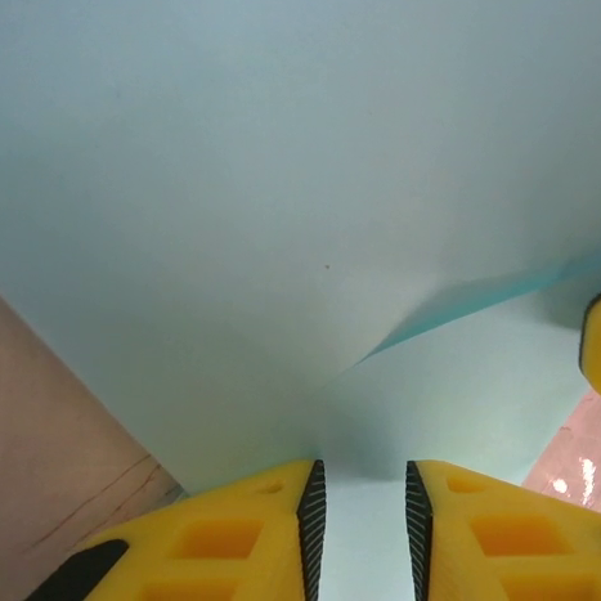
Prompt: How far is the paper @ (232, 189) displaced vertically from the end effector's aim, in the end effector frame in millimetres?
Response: up: 54

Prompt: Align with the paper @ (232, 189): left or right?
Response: left

